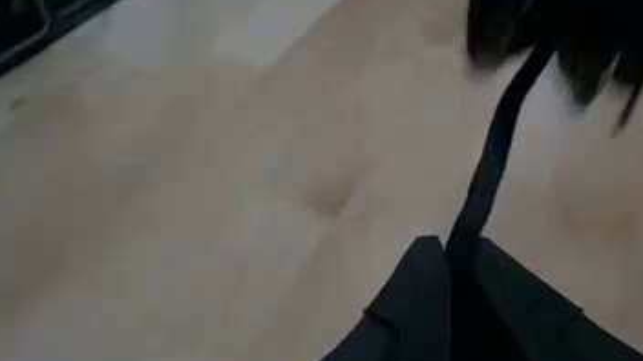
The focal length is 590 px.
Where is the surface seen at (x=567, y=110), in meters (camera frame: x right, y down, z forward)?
(0.142, -0.040, 0.328)

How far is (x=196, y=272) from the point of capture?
10.04 inches

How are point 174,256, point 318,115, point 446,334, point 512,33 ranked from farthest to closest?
point 318,115 > point 174,256 > point 512,33 > point 446,334

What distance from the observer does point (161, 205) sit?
279 millimetres

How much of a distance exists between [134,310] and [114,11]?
0.706 ft

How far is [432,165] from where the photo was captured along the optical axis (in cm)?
29.8

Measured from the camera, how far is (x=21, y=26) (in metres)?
0.336

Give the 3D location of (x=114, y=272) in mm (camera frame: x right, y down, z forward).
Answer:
(-83, 37, 255)

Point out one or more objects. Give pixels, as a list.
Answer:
- thin cord (464,225)

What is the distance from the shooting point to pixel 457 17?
39.0cm

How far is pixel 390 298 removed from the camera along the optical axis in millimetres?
79

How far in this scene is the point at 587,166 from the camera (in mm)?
297

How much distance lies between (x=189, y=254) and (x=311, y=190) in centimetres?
6.2

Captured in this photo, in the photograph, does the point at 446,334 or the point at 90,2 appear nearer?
the point at 446,334

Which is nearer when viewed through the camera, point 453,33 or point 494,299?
point 494,299

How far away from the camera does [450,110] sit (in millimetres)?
326

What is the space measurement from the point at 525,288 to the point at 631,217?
231mm

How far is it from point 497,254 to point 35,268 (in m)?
0.218
